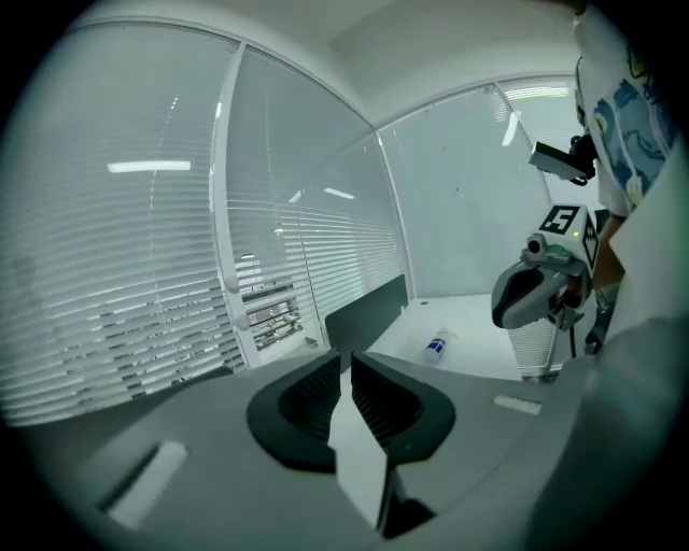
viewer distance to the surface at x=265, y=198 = 46.0 centimeters.
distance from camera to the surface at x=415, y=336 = 71.1 centimeters.
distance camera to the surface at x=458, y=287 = 107.5 centimeters.
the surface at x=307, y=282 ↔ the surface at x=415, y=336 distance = 56.1 centimeters.
